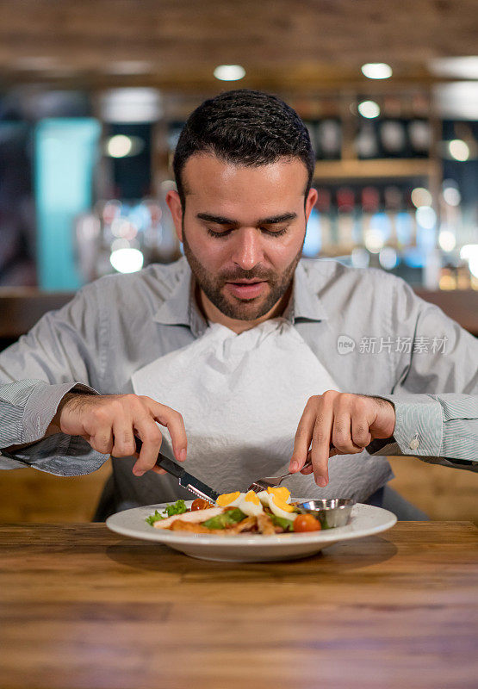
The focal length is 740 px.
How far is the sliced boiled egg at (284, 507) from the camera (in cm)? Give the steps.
Edges: (269, 493), (293, 521)
Real size ~ 4.3 cm
Apparent size = sqrt((293 - 269)**2 + (521 - 493)**2) = 37 px
Distance = focal length * real size / apparent size = 740 * 4.3 / 37 = 86.0 cm
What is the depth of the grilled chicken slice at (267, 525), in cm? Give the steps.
Edges: (266, 515), (266, 535)
Real size ~ 2.2 cm
Apparent size = 535 - 515 = 20 px
Distance = focal length * real size / apparent size = 740 * 2.2 / 20 = 81.4 cm
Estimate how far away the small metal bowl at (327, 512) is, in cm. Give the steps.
Edges: (295, 505), (353, 504)
Real size ~ 6.7 cm
Apparent size = sqrt((353 - 295)**2 + (505 - 504)**2) = 58 px
Distance = focal length * real size / apparent size = 740 * 6.7 / 58 = 85.5 cm
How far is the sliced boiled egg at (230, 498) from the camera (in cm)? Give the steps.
Edges: (217, 498), (242, 493)
Real size ~ 3.1 cm
Apparent size = sqrt((242 - 217)**2 + (498 - 493)**2) = 25 px
Distance = focal length * real size / apparent size = 740 * 3.1 / 25 = 91.8 cm
